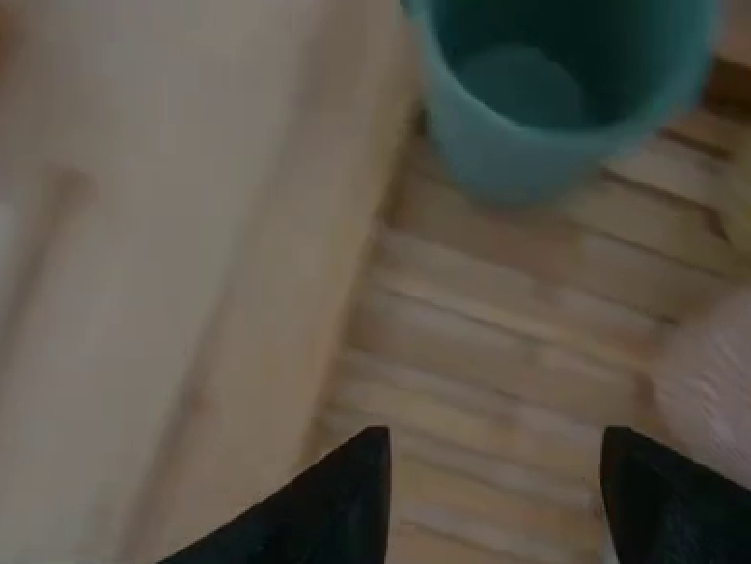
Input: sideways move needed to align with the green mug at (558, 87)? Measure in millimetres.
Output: 37 to the right
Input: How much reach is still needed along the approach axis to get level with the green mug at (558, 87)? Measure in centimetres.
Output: 20.0
